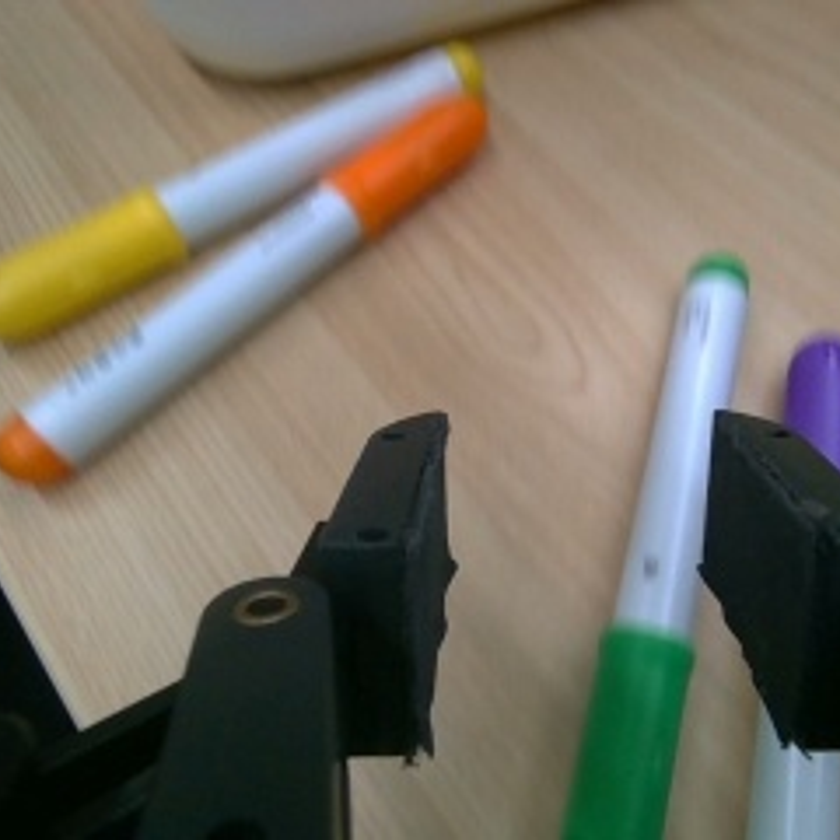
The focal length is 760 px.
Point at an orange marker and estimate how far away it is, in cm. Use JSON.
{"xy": [127, 376], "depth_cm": 15.2}
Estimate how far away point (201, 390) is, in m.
0.167
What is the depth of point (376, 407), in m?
0.167
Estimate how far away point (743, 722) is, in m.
0.142
